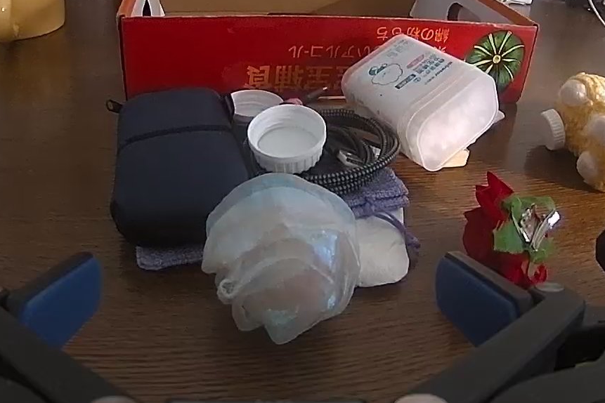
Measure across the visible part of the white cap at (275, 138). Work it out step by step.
Actual size ≈ 4.1 cm
Opposite edges: (247, 138), (325, 138)
Apparent size = 325 − 247 = 78 px
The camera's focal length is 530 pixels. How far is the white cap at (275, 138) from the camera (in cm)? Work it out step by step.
Depth = focal length × actual size / apparent size = 530 × 4.1 / 78 = 27.9 cm
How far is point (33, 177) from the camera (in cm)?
29.8
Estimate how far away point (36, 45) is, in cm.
49.9
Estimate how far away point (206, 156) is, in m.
0.267
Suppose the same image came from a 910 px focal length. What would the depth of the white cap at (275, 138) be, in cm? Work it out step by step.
Depth = focal length × actual size / apparent size = 910 × 4.1 / 78 = 47.8 cm
